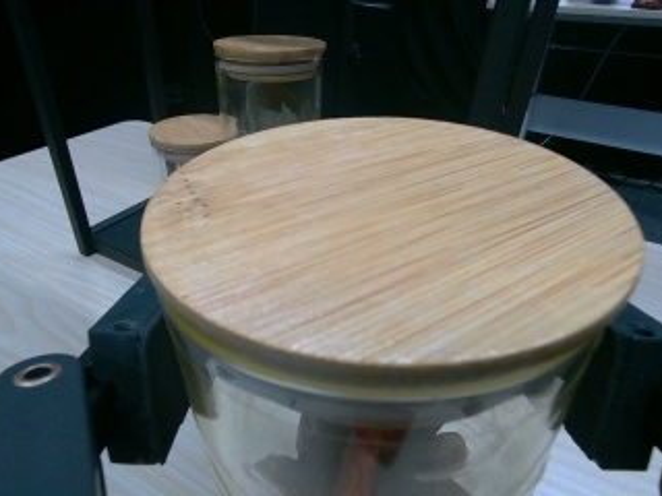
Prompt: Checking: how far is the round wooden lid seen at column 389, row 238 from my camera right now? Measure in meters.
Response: ~0.065m

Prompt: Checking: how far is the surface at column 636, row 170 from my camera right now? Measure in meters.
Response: ~2.003m

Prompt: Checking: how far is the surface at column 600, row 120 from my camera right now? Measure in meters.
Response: ~1.729m

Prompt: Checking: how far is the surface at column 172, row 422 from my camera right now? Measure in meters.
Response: ~0.077m

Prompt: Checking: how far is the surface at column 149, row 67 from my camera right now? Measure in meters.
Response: ~0.368m

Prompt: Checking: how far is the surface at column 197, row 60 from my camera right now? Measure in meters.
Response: ~1.559m

